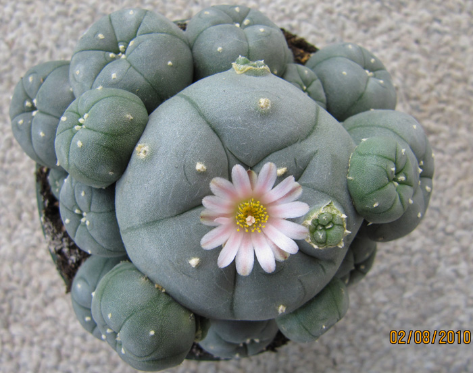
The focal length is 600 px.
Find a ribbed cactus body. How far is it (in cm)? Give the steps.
Location: (211, 152)
Edges: (190, 308), (269, 73)
Size in pixels = √((269 − 190)² + (308 − 73)²) = 248 px
True size ≈ 6.6 cm
Distance = focal length × true size / size in pixels = 600 × 6.6 / 248 = 16.0 cm
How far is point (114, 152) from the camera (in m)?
0.161
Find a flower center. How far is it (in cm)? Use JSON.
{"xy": [251, 216], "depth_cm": 14.6}
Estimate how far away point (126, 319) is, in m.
0.162
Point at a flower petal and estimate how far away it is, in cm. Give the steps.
Location: (288, 210)
Edges: (267, 212), (309, 208)
Size in pixels = √((309 − 267)² + (212 − 208)²) = 42 px
True size ≈ 1.0 cm
Distance = focal length × true size / size in pixels = 600 × 1.0 / 42 = 14.3 cm
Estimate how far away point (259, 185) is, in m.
0.144
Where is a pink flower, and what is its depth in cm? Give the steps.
Location: (253, 218)
Edges: (222, 266), (288, 176)
Size in pixels = √((288 − 222)² + (266 − 176)²) = 112 px
True size ≈ 2.7 cm
Distance = focal length × true size / size in pixels = 600 × 2.7 / 112 = 14.5 cm
